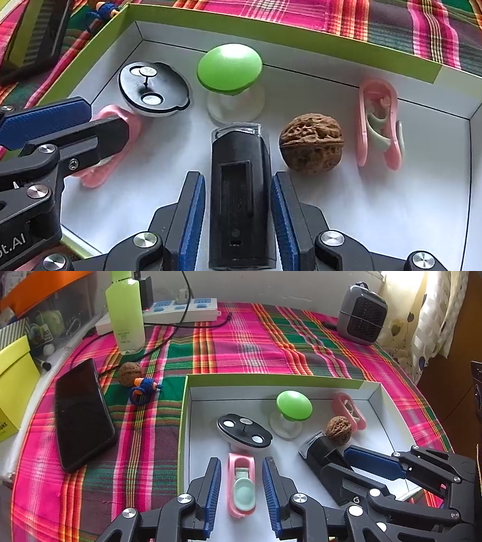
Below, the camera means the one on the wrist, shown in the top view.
The true width of the walnut at x=312, y=147 is 30 mm.
